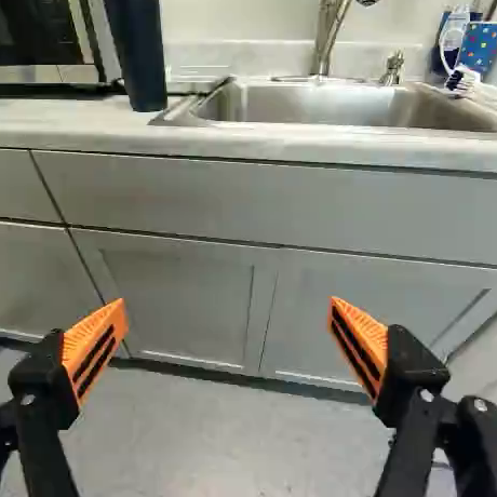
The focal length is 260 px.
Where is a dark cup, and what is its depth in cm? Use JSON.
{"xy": [135, 48], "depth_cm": 41.7}
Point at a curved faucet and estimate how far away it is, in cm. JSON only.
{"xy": [328, 32], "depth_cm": 62.6}
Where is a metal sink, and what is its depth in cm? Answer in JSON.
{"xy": [334, 106], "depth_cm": 71.2}
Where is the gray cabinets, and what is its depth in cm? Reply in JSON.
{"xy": [178, 303], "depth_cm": 58.0}
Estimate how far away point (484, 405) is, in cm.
9.7
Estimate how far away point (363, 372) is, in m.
0.135
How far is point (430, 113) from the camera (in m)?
0.605
